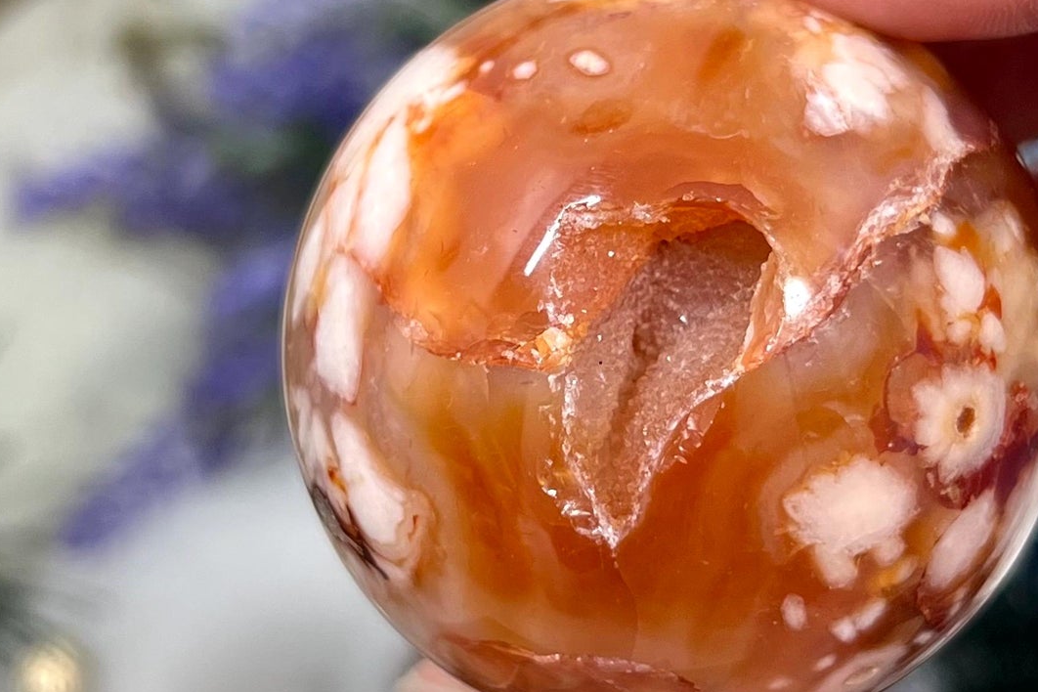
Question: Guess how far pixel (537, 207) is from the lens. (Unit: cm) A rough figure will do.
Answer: Looks like 16 centimeters.

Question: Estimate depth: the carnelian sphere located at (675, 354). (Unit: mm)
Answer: Maybe 164 millimeters.

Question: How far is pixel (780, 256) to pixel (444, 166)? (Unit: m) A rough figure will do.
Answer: Around 0.03 meters, point to point.

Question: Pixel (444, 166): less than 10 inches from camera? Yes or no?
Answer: yes

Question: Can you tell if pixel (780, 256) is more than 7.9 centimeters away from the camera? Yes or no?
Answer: yes

